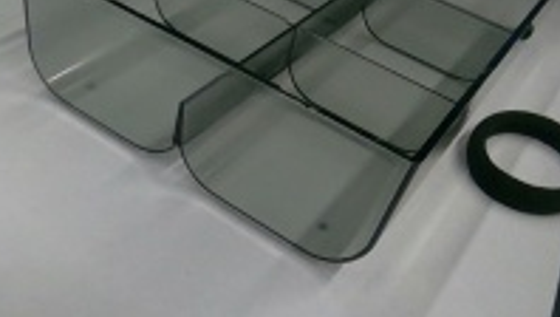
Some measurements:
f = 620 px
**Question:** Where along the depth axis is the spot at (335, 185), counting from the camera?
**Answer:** 151 mm

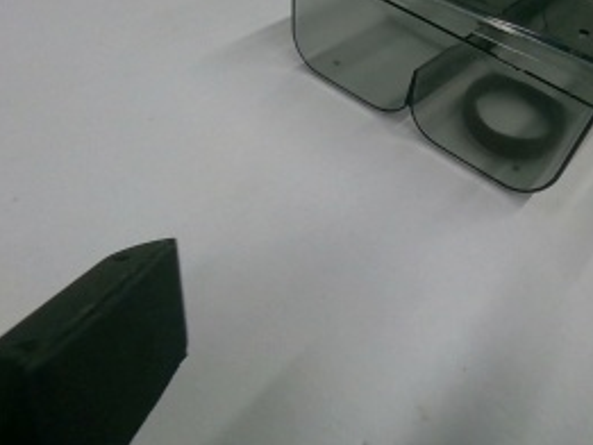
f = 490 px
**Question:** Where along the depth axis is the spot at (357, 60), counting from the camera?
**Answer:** 189 mm

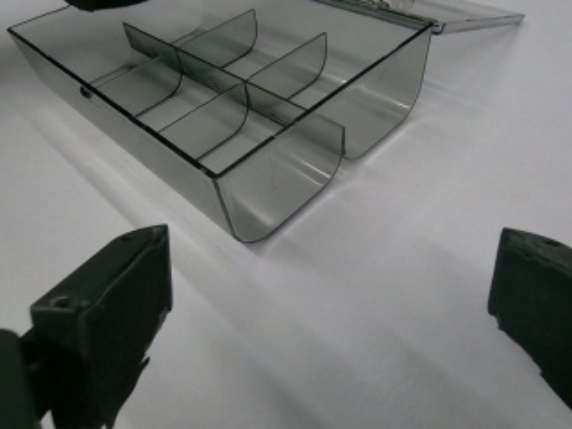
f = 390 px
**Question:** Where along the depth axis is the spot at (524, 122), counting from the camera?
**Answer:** 186 mm

